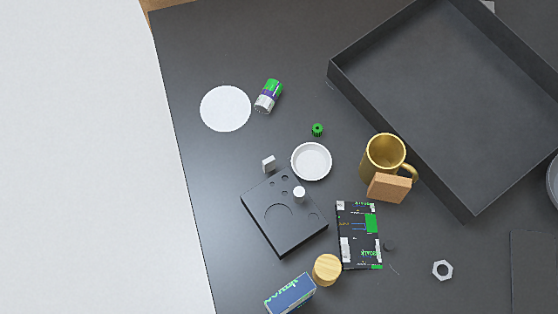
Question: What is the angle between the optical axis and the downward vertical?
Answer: ~21 degrees.

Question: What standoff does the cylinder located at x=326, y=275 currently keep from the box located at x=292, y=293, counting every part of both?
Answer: ~2.1 centimetres.

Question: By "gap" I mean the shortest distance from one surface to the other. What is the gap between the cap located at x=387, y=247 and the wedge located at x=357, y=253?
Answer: ~0.5 centimetres.

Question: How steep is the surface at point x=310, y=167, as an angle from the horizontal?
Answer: ~0 degrees.

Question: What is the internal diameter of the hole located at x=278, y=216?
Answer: ~4.8 centimetres.

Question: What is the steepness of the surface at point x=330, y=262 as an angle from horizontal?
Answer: ~0 degrees.

